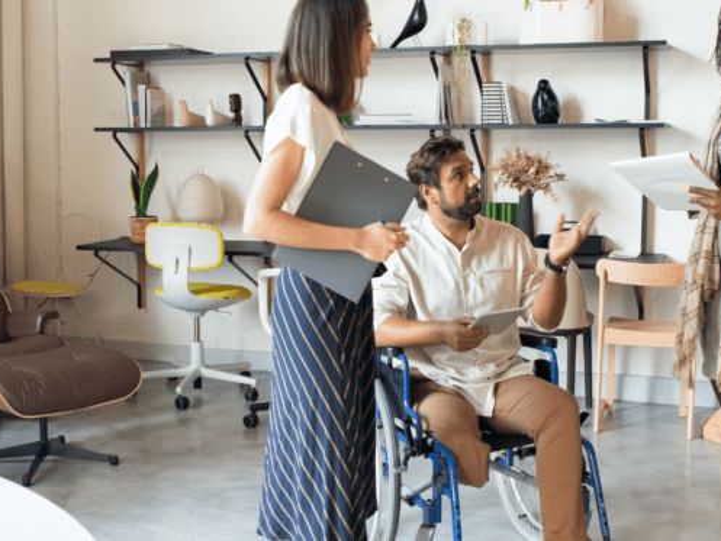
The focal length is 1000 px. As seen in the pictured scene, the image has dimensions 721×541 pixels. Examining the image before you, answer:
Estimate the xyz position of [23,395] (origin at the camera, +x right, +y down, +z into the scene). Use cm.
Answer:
(-110, 41, 320)

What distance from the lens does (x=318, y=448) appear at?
1.87 metres

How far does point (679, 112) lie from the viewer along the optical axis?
4476 millimetres

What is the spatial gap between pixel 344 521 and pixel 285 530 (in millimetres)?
149

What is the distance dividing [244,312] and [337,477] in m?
3.32

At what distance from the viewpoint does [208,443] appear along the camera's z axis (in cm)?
377

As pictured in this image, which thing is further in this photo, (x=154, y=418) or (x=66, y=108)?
(x=66, y=108)

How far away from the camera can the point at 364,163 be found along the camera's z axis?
5.70 feet

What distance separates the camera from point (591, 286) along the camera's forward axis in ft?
15.4

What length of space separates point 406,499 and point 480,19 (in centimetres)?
277

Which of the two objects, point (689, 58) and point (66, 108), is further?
point (66, 108)

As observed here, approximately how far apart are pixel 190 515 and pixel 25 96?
3.10 meters

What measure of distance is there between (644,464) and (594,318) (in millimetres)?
863

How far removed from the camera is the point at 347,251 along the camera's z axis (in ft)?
5.83

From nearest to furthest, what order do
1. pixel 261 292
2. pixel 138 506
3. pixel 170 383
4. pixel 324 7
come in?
pixel 324 7 → pixel 138 506 → pixel 261 292 → pixel 170 383

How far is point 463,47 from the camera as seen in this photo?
4462 millimetres

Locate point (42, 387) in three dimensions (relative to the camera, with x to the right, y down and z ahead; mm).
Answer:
(-1052, 390, 3251)

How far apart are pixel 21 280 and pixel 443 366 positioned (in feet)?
11.7

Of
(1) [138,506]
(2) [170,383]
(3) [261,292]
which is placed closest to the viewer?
(1) [138,506]

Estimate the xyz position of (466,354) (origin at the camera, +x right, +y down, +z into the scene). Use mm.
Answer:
(260, 209, 2516)

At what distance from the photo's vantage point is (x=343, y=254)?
1.78 m

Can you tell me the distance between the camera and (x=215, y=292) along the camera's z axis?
445cm
